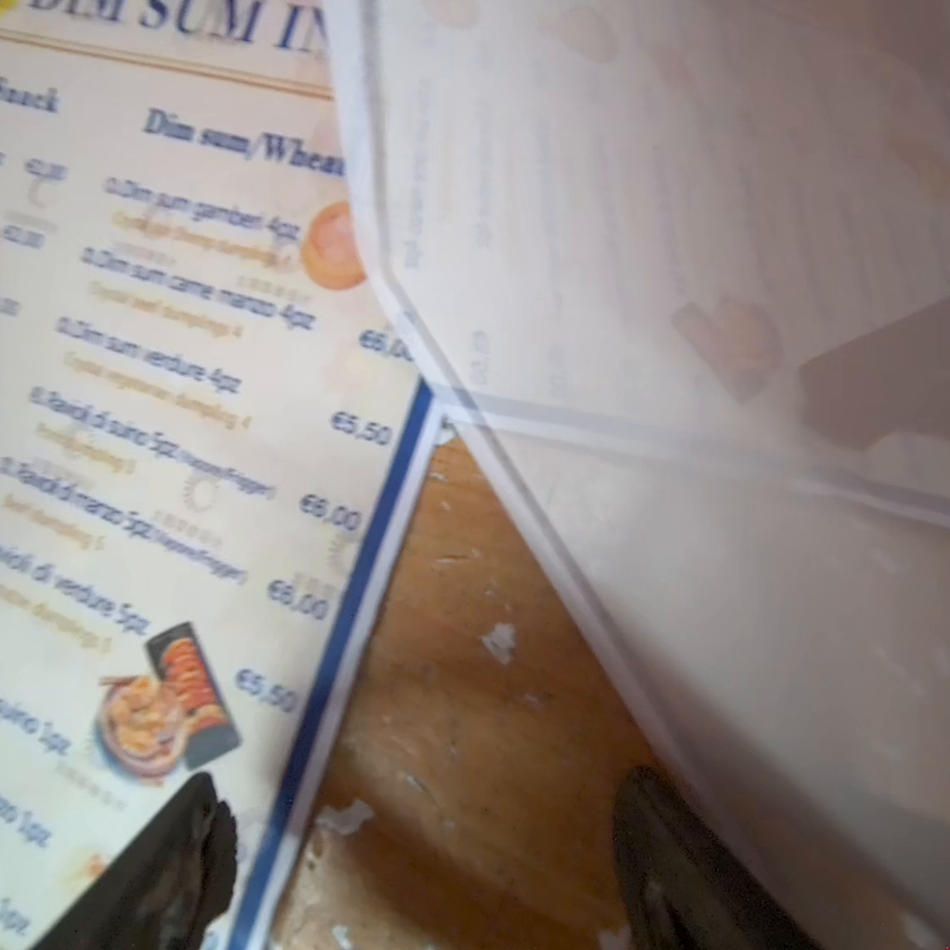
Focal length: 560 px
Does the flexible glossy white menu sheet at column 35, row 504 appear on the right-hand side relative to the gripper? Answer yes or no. no
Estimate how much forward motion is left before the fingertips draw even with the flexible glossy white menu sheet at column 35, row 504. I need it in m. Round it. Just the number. 0.05
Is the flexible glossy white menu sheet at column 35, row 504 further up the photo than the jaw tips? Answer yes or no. yes
